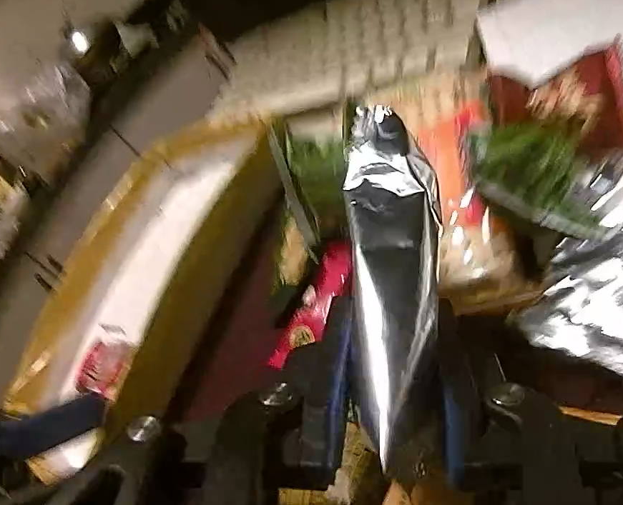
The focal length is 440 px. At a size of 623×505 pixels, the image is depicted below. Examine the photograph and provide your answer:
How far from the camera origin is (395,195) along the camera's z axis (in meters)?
0.104

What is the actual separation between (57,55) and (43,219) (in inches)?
22.32

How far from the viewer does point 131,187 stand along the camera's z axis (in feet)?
1.310

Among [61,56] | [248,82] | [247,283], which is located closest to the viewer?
[247,283]

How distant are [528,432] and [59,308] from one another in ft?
1.255

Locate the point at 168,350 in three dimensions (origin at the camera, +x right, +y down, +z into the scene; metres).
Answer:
(-0.079, 0.054, 0.231)

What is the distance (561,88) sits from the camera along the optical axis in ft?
0.484

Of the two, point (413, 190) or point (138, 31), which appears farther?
point (138, 31)

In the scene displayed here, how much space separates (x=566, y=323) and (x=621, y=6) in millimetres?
173

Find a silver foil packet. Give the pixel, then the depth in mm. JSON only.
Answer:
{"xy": [388, 277], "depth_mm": 94}

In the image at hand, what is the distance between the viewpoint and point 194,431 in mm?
83

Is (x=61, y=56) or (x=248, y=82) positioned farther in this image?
(x=61, y=56)

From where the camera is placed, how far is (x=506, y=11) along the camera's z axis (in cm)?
21.0

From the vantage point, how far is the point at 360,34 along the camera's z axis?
306 millimetres

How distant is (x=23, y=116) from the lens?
0.841 meters

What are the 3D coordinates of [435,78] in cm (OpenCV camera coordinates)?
(6.9, -9.9, 22.9)

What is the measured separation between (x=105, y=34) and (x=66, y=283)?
1094 mm

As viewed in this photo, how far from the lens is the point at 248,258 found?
0.908 ft
